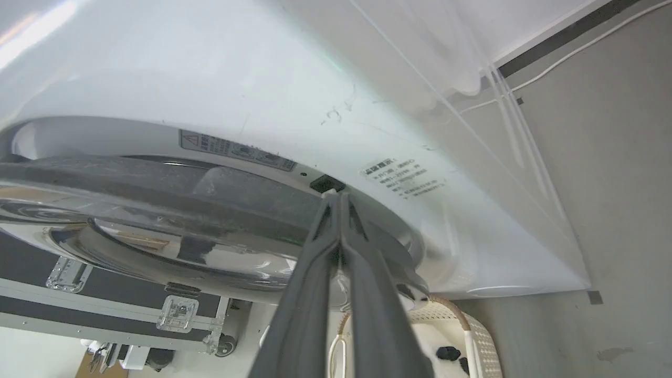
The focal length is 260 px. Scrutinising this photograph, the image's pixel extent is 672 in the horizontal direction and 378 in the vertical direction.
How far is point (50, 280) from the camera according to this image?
0.679 metres

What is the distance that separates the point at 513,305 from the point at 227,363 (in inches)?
49.10

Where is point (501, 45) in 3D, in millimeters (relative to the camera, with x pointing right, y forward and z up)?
(397, 599, 333)

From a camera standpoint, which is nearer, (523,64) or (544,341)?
(544,341)

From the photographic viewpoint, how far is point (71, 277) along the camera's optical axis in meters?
0.716

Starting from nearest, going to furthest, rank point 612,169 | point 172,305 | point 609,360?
1. point 609,360
2. point 612,169
3. point 172,305

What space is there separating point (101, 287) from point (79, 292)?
5.3cm

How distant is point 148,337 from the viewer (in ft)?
2.600

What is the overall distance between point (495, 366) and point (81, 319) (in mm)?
1028

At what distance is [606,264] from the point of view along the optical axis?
0.396m

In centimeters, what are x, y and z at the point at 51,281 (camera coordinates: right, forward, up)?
(-79.7, 68.0, -26.9)

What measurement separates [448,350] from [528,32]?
0.678 meters

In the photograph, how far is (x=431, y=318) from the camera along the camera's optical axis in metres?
0.498

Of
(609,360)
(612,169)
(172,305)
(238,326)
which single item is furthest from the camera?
(238,326)

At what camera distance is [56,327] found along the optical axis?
65.1 cm

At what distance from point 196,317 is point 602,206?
1167 millimetres

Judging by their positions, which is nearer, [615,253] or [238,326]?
[615,253]

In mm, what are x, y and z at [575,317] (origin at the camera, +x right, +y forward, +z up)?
(393, 399, -216)

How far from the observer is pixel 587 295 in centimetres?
39.9

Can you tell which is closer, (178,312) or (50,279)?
(50,279)

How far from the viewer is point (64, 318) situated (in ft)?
2.204

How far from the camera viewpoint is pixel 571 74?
22.16 inches

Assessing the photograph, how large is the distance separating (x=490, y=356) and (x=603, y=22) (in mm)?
707
